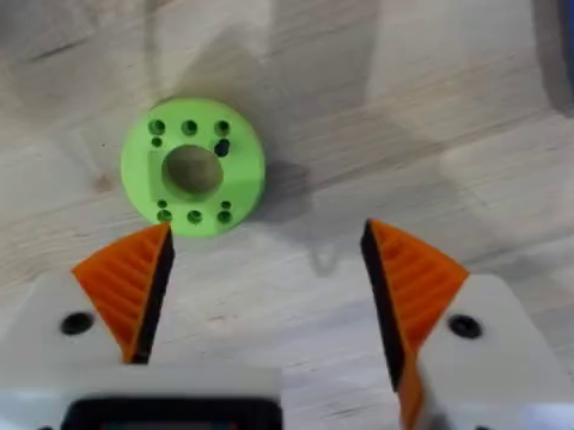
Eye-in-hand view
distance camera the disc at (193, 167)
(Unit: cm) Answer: 27.8 cm
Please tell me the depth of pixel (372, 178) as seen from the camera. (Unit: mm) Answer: 289 mm
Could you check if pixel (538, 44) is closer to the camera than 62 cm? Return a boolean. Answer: true
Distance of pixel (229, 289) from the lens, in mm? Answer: 320 mm
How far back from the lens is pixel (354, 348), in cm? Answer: 34.6 cm
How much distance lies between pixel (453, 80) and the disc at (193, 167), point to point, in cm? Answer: 16.7 cm
